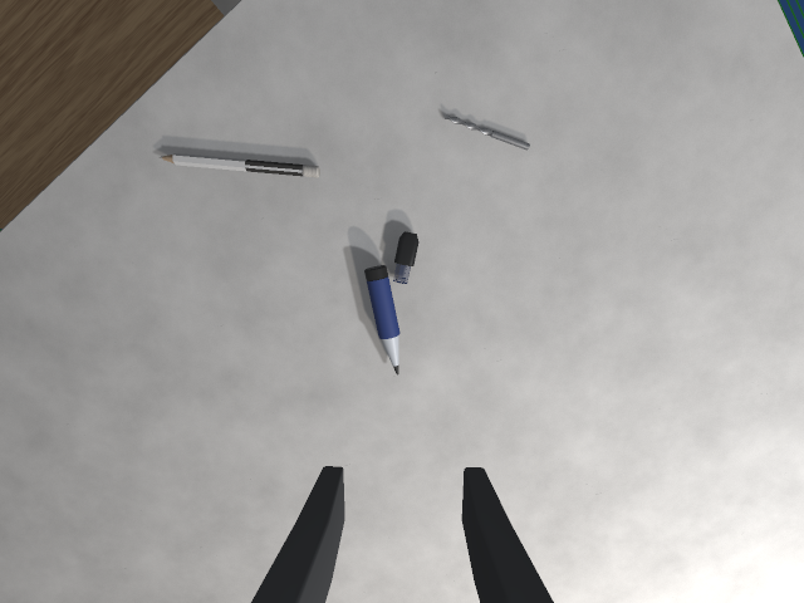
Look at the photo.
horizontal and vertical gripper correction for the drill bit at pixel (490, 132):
6.5 cm right, 14.8 cm up
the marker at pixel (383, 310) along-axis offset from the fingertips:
18.3 cm
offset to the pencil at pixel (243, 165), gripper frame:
12.3 cm left, 12.4 cm up, 19.1 cm forward
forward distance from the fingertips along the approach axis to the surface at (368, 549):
20.6 cm
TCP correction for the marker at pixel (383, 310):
1.6 cm left, 1.2 cm up
